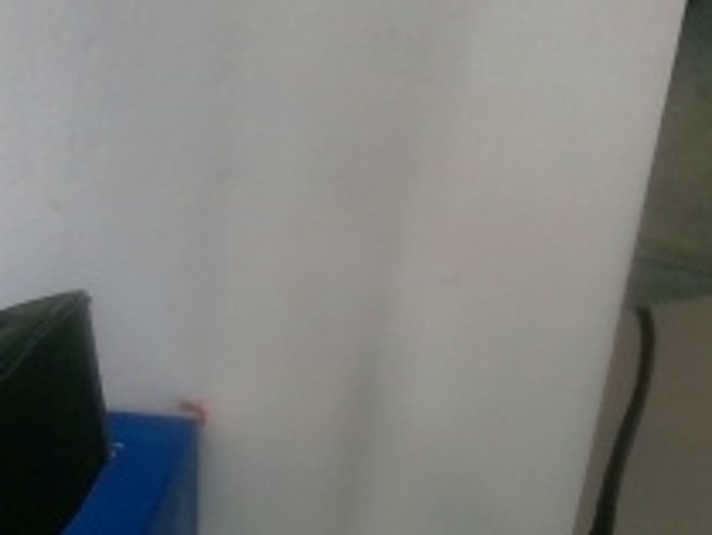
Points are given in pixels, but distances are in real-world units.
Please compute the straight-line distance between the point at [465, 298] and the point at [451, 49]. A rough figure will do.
8 cm

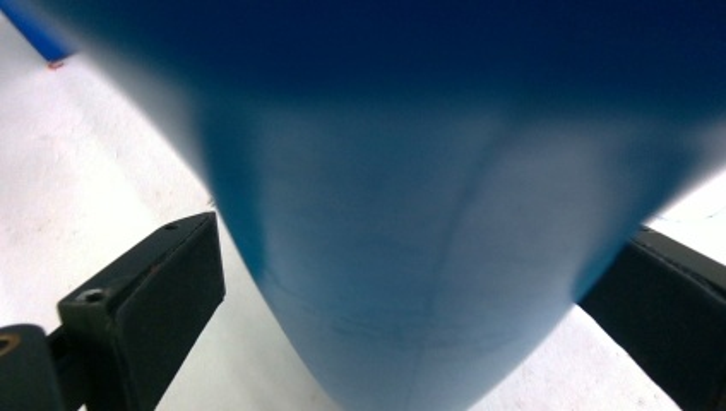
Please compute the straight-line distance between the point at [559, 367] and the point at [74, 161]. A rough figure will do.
27 cm

